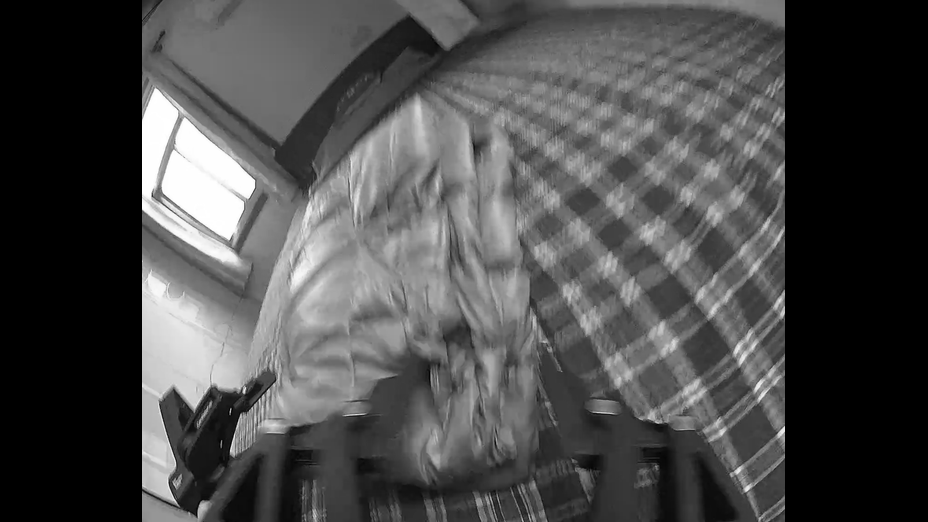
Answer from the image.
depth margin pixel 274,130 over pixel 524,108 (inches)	47
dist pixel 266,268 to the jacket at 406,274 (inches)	99
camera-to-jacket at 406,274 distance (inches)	7
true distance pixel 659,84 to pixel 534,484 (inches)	12
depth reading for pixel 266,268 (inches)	81
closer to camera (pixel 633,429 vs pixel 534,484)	pixel 633,429
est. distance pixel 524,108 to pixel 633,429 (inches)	12
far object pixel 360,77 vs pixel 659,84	pixel 360,77
